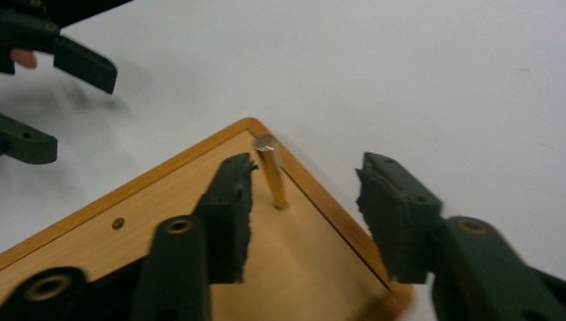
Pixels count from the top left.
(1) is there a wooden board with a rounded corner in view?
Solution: Yes, there is
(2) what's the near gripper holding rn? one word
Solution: Nothing
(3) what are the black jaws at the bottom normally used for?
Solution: Gripping and picking up objects
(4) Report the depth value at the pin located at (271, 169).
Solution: approx. 3.5 inches
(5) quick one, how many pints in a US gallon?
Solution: 8 pints
